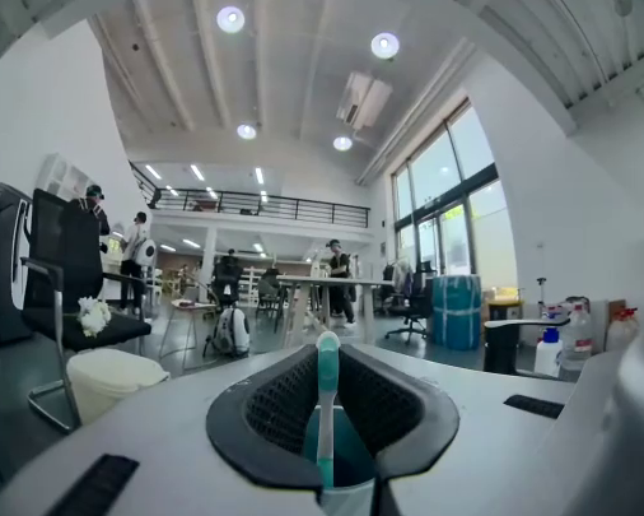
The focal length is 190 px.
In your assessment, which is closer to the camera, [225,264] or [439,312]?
[439,312]

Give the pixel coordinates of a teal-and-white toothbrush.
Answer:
[327,401]

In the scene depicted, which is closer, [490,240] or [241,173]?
[490,240]

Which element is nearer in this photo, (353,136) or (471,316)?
(471,316)

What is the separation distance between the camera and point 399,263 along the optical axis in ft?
14.709

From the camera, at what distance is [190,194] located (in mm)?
5457

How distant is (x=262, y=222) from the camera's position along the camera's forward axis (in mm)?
5488

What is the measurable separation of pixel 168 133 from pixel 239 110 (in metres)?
2.575

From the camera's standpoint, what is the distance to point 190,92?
372.9 cm

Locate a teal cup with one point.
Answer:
(353, 452)

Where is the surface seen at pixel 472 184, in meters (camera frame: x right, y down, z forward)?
(2.722, -1.315, 2.807)

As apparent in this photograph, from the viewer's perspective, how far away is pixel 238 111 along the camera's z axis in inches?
187.36

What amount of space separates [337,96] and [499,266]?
5342 mm

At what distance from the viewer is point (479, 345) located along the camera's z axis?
1.900 meters

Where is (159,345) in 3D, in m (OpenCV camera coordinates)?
(-1.583, 0.874, 1.475)

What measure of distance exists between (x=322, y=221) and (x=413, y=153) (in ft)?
10.814

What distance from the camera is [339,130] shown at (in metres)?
5.287

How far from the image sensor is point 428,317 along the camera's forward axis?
7.921ft

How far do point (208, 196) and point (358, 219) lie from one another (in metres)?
5.075
